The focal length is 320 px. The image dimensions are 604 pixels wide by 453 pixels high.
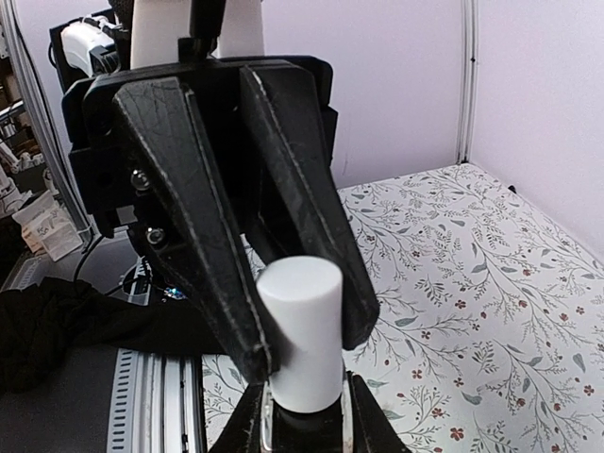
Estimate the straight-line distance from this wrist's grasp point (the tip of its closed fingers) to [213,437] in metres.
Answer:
0.31

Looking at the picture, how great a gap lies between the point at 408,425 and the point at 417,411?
20 millimetres

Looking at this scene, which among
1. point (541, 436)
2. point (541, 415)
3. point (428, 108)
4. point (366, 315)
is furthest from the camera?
point (428, 108)

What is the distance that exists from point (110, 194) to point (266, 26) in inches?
23.72

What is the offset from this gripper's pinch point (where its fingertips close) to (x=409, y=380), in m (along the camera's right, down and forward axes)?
(0.128, 0.137, 0.252)

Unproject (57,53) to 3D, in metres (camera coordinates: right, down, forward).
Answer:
(-0.319, -0.223, 0.292)

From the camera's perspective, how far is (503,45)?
0.56 meters

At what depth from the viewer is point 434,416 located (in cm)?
30.1

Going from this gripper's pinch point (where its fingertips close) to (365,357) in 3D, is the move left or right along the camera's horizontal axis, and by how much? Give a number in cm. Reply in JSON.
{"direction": "right", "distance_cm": 7.9}

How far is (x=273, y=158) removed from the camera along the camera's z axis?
0.08m

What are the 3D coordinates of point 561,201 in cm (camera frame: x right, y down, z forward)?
(54.3, -4.9, 52.4)

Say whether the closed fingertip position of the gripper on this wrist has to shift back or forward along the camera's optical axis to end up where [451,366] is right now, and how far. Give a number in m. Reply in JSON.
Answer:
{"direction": "forward", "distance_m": 0.255}

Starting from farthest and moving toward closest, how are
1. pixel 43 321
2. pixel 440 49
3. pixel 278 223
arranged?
1. pixel 440 49
2. pixel 43 321
3. pixel 278 223

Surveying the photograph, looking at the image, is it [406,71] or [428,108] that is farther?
[428,108]

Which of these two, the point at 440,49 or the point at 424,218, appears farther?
the point at 440,49

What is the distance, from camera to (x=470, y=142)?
792 millimetres

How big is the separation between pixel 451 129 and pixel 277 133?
85.5 centimetres

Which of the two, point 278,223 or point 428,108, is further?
point 428,108

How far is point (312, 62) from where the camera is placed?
0.11 m

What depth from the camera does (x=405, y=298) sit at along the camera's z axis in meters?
0.45

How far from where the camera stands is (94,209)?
0.311ft

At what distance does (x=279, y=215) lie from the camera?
0.345 feet

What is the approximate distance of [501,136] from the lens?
0.66 meters

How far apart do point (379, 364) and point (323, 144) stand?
1.193ft

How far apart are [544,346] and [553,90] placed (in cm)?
49.0

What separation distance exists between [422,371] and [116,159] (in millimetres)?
391

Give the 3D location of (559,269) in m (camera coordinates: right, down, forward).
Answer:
(0.448, 0.078, 0.435)
